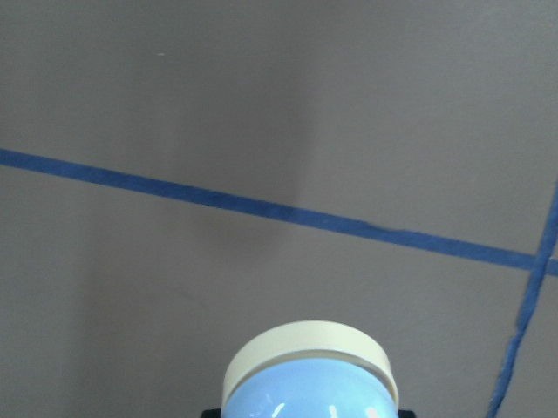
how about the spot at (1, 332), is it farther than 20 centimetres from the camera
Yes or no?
yes
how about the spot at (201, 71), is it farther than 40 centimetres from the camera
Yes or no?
no
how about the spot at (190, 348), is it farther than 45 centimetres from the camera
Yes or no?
no
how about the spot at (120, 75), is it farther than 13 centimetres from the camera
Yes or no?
yes
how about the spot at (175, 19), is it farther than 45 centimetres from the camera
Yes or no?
no
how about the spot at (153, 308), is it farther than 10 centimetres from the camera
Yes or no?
yes
